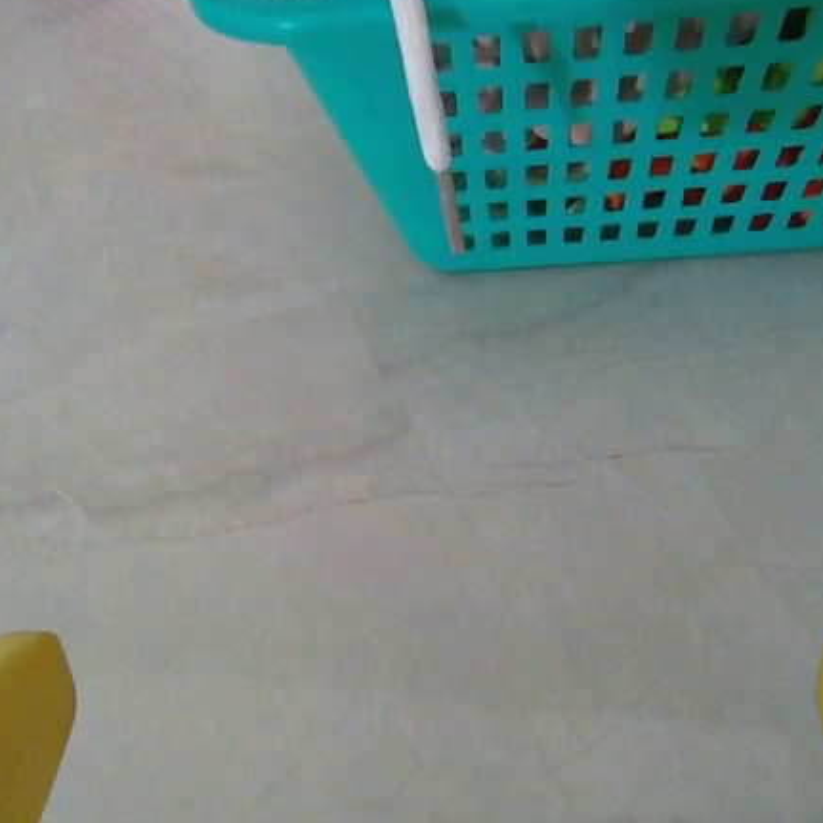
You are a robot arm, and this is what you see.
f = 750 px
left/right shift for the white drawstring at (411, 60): left by 0.5 centimetres
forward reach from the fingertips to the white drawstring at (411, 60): 7.6 centimetres
